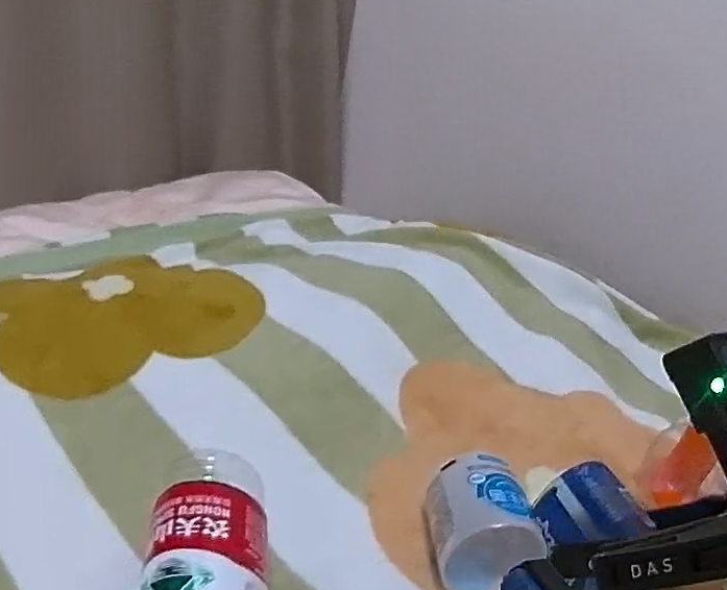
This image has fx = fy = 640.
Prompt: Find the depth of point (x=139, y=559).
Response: around 323 millimetres

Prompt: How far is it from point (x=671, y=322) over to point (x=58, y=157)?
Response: around 943 millimetres

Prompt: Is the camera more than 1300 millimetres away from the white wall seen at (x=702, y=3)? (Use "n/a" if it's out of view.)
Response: no

